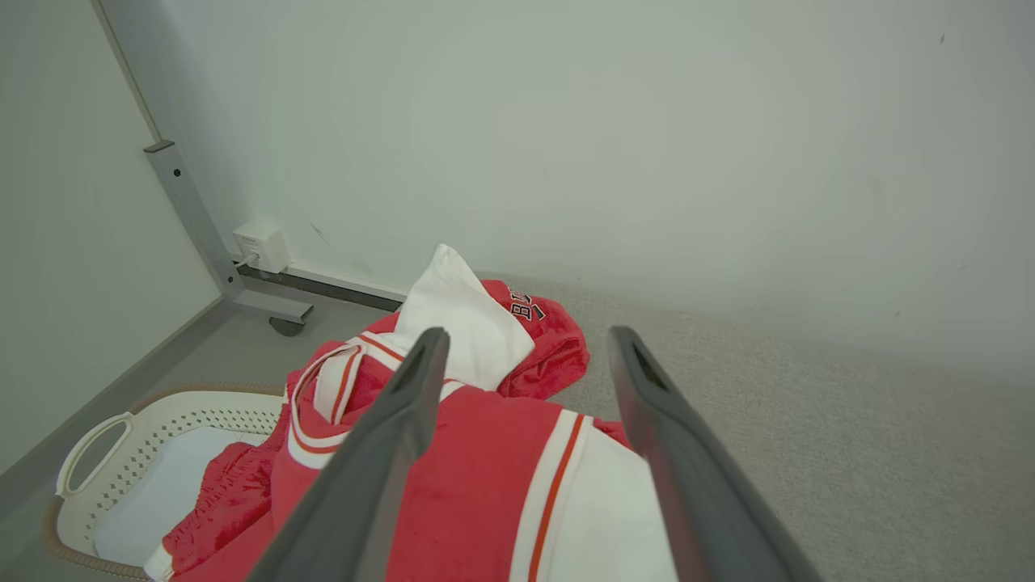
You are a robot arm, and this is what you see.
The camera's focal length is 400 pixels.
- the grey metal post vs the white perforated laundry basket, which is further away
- The grey metal post is deeper.
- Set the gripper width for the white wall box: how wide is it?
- About 9.8 cm across.
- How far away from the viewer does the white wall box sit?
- 80.9 cm or so.
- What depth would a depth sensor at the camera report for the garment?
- 17.1 cm or so.
